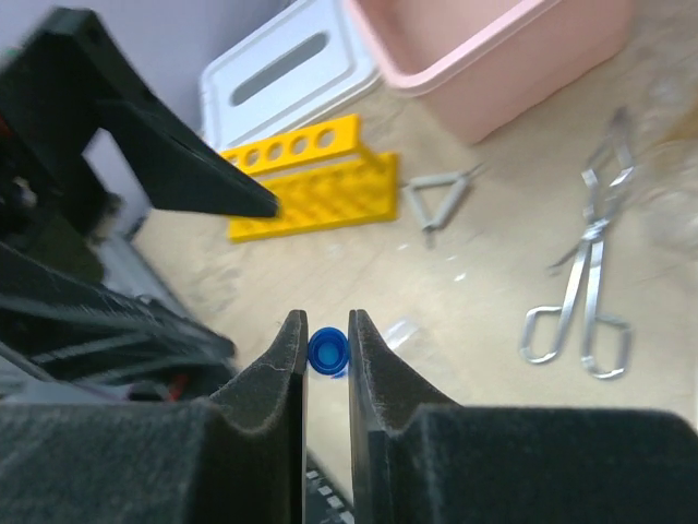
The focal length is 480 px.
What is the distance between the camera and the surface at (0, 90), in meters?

0.170 m

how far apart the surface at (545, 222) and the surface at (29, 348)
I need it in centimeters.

39.8 cm

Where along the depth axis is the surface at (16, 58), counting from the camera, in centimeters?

17.6 cm

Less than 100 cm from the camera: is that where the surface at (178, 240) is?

yes

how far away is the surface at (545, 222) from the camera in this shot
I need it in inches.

16.9 in

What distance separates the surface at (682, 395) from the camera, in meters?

0.344 m

